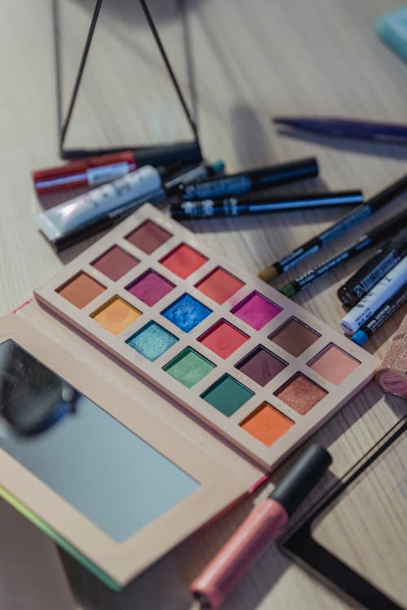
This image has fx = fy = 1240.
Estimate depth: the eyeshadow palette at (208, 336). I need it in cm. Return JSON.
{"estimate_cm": 74.9}

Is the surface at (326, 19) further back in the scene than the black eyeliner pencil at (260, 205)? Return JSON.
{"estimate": true}

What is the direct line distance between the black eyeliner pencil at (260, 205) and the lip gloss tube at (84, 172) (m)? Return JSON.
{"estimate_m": 0.120}

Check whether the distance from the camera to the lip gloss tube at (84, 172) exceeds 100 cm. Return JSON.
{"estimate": false}

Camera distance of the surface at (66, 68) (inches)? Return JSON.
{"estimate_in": 35.2}

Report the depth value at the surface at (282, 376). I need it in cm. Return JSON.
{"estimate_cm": 72.9}

